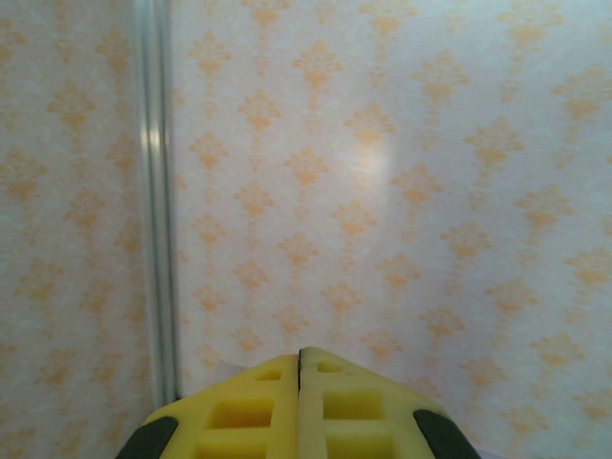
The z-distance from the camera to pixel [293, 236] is 537 millimetres.
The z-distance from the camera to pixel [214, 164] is 533 millimetres.
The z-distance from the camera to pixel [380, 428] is 61 millimetres.
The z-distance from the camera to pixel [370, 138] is 458 millimetres.
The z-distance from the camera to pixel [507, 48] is 386 millimetres.
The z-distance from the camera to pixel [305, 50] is 445 millimetres.
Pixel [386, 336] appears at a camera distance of 547 millimetres.
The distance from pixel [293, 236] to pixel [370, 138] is 174 millimetres.
